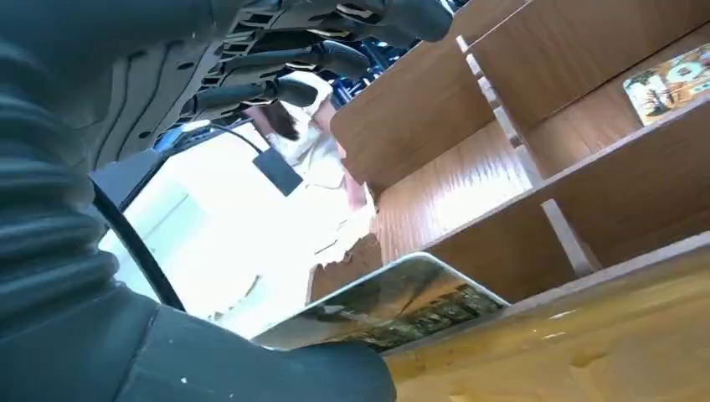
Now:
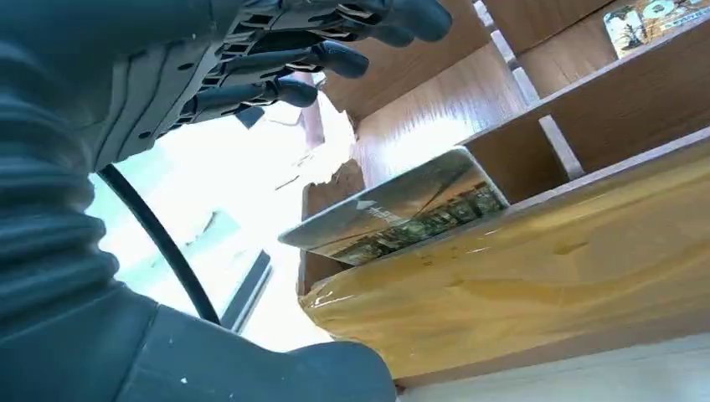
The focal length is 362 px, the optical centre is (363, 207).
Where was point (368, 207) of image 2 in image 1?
[339, 311]
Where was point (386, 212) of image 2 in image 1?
[361, 314]
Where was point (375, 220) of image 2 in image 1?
[352, 322]
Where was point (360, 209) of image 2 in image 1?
[330, 313]
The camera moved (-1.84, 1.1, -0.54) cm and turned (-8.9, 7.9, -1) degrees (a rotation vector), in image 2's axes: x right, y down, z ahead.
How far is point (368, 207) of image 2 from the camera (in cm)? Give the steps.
Same point in image 1: (339, 311)
Lens distortion: small
Corrected for the turn = (339, 311) rotated by (8.9, -7.9, 1) degrees = (288, 253)
Shift in x = 288 - 368 = -80 px
Pixels from centre = 288 - 363 = -75 px
Depth = (focal length * move right - pixels from centre * move ahead) / shift = (362 * (-1.84) - (-75) * (-0.54)) / (-80) = (-666.08 - 40.5) / (-80) = -706.58 / (-80) = 8.8 cm
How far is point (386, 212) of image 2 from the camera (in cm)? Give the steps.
Same point in image 1: (361, 314)
Lens distortion: small
Corrected for the turn = (361, 314) rotated by (8.9, -7.9, 1) degrees = (310, 255)
Shift in x = 310 - 386 = -76 px
Pixels from centre = 310 - 363 = -53 px
Depth = (focal length * move right - pixels from centre * move ahead) / shift = (362 * (-1.84) - (-53) * (-0.54)) / (-76) = (-666.08 - 28.62) / (-76) = -694.7 / (-76) = 9.1 cm
